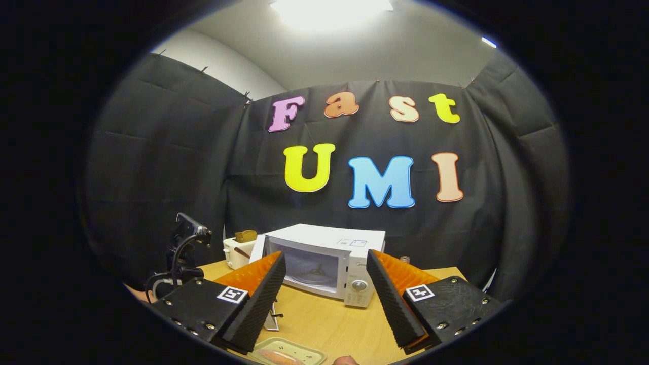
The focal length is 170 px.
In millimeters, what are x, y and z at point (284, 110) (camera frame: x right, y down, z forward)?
(-332, -688, 1150)

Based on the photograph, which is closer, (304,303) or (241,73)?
(304,303)

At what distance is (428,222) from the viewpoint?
0.73 meters

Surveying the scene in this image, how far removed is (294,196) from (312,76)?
7.484 feet

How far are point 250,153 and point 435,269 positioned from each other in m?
1.51

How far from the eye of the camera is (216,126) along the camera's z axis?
41.35 inches

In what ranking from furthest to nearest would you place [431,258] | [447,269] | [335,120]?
1. [335,120]
2. [431,258]
3. [447,269]

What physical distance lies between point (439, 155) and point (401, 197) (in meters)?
0.37

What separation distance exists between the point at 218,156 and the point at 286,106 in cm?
71.0

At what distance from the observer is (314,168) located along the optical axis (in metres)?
1.00

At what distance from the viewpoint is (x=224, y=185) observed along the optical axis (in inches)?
43.78

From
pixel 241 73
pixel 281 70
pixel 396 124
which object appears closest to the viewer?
pixel 396 124

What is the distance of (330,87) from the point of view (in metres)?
1.08

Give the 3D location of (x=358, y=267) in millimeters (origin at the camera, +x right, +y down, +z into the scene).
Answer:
(87, 246, 378)

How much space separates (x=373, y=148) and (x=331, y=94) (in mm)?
615

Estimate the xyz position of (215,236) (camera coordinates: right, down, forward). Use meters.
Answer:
(-0.812, 0.421, 0.941)

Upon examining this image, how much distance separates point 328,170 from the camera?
3.170 feet

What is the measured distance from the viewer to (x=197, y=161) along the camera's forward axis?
37.18 inches

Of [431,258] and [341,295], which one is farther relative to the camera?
[431,258]

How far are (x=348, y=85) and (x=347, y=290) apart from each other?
4.583ft

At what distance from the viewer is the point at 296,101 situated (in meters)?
1.14

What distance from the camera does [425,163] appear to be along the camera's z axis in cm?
78.2

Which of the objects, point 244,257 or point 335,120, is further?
point 335,120
